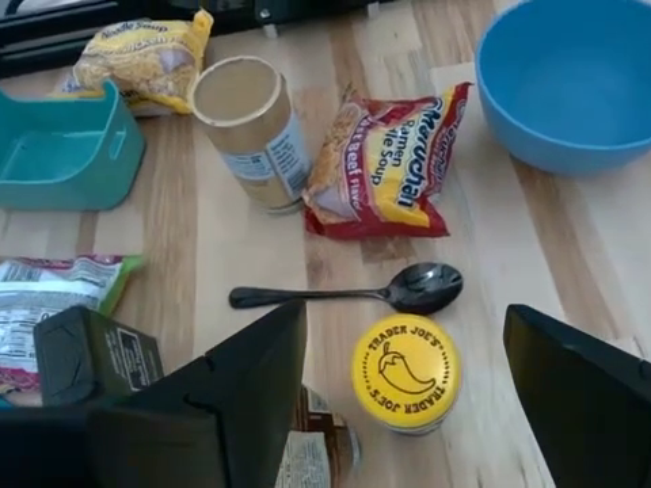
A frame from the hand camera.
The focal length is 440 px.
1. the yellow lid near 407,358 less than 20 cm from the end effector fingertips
yes
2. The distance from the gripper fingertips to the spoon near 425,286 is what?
193 mm
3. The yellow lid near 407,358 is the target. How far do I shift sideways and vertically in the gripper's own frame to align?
right: 7 mm, down: 58 mm
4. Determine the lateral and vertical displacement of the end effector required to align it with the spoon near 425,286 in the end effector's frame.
right: 29 mm, down: 75 mm
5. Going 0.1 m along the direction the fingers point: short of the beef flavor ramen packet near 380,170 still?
yes
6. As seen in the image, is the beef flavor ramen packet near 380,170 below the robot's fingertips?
no
